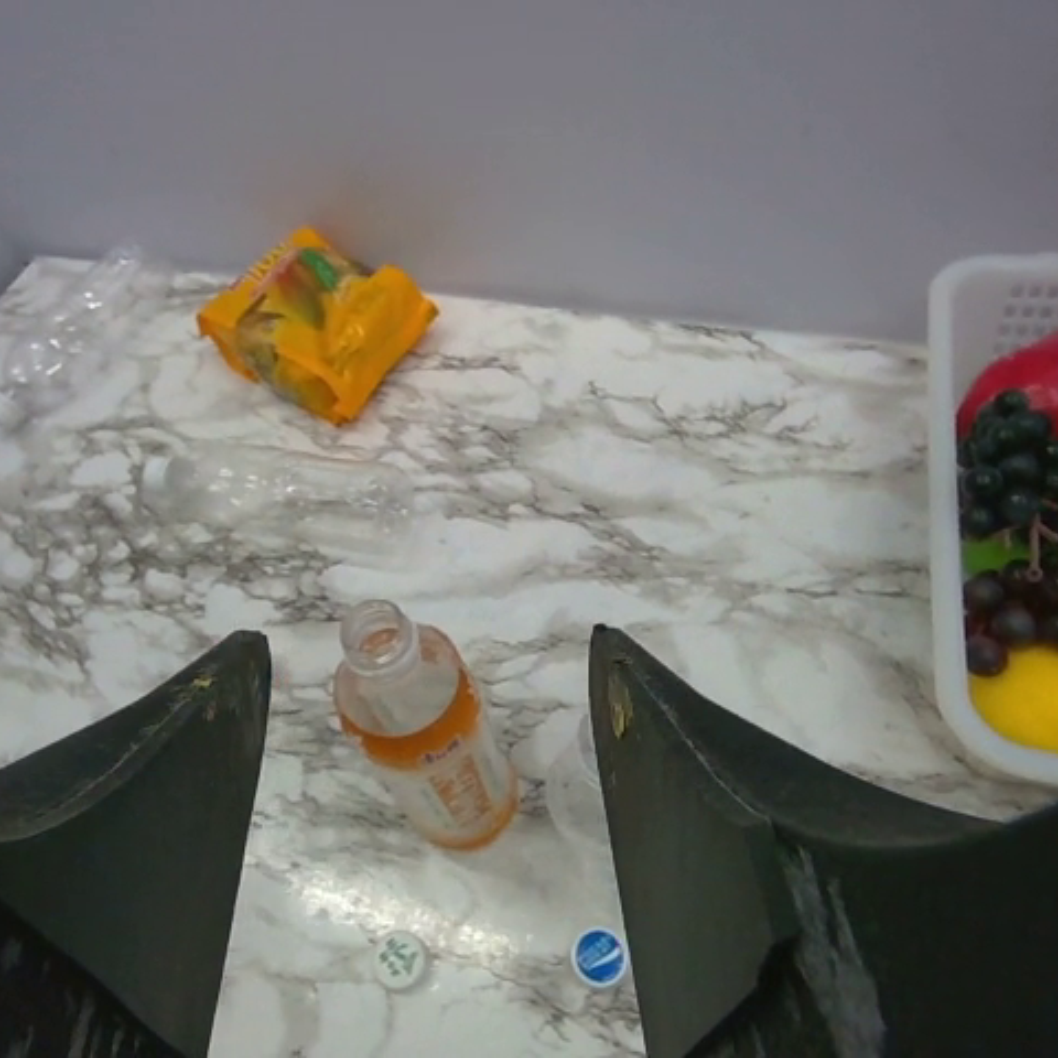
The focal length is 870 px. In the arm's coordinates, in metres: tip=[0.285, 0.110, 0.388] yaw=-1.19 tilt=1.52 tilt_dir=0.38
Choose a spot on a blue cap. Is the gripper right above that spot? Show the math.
Blue cap: pixel (598, 955)
Spot straight below the gripper: (575, 1005)
Error right in the image ≈ 0.014 m
Error up in the image ≈ 0.020 m
Image right, in the arm's axes = (cos(yaw), sin(yaw)) = (cos(-1.19), sin(-1.19)) = (0.372, -0.928)
Image up, in the arm's axes = (-sin(yaw), cos(yaw)) = (0.928, 0.372)
Move = error right × image right + error up × image up = 0.014 × (0.372, -0.928) + 0.020 × (0.928, 0.372) = (0.024, -0.006) m
Target = tip + move = (0.285, 0.110) + (0.024, -0.006) = (0.309, 0.104) m
Distance to move = √(0.024² + (-0.006)²) = 0.025 m
Lined up (within 0.02 m)? 0.025 ≥ 0.02, so no
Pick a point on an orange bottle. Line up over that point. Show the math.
Orange bottle: pixel (424, 741)
Spot straight below the gripper: (575, 1005)
Error right in the image ≈ -0.044 m
Error up in the image ≈ 0.075 m
Image right, in the arm's axes = (cos(yaw), sin(yaw)) = (cos(-1.19), sin(-1.19)) = (0.372, -0.928)
Image up, in the arm's axes = (-sin(yaw), cos(yaw)) = (0.928, 0.372)
Move = error right × image right + error up × image up = -0.044 × (0.372, -0.928) + 0.075 × (0.928, 0.372) = (0.053, 0.069) m
Target = tip + move = (0.285, 0.110) + (0.053, 0.069) = (0.338, 0.179) m
Distance to move = √(0.053² + 0.069²) = 0.087 m
Lined up already (within 0.02 m)? 0.087 ≥ 0.02, so no
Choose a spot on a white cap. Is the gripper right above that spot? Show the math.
White cap: pixel (397, 957)
Spot straight below the gripper: (575, 1005)
Error right in the image ≈ -0.095 m
Error up in the image ≈ 0.027 m
Image right, in the arm's axes = (cos(yaw), sin(yaw)) = (cos(-1.19), sin(-1.19)) = (0.372, -0.928)
Image up, in the arm's axes = (-sin(yaw), cos(yaw)) = (0.928, 0.372)
Move = error right × image right + error up × image up = -0.095 × (0.372, -0.928) + 0.027 × (0.928, 0.372) = (-0.010, 0.098) m
Target = tip + move = (0.285, 0.110) + (-0.010, 0.098) = (0.275, 0.208) m
Distance to move = √((-0.010)² + 0.098²) = 0.099 m
Lined up (within 0.02 m)? 0.099 ≥ 0.02, so no
